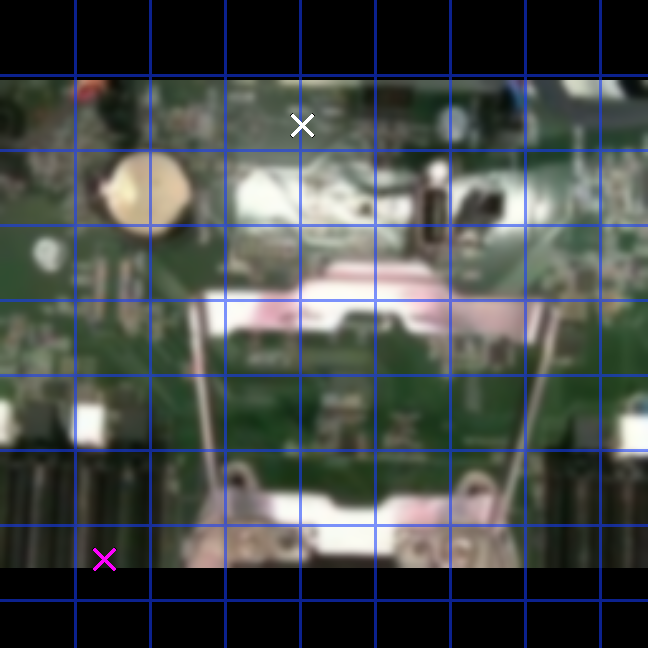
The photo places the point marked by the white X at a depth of 17.6 centimetres.
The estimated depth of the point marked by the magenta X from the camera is 15.7 centimetres.
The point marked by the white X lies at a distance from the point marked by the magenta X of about 11.1 centimetres.
